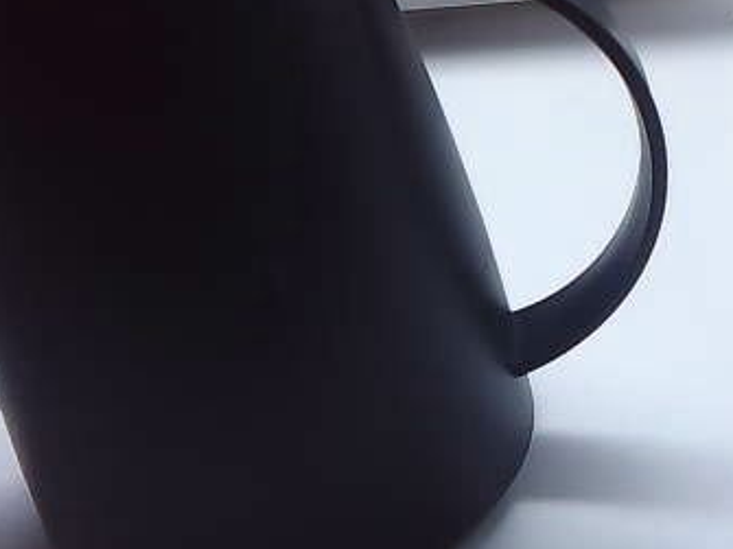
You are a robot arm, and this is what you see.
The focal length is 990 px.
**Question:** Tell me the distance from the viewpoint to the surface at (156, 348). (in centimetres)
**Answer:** 21.8 cm

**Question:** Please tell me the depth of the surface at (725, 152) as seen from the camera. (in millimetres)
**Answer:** 415 mm

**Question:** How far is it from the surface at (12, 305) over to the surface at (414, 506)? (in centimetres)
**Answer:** 10.6 cm

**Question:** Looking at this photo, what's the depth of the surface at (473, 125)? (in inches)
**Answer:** 18.7 in

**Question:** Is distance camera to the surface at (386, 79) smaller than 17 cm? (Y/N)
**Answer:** N

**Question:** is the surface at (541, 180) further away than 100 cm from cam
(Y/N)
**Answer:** N

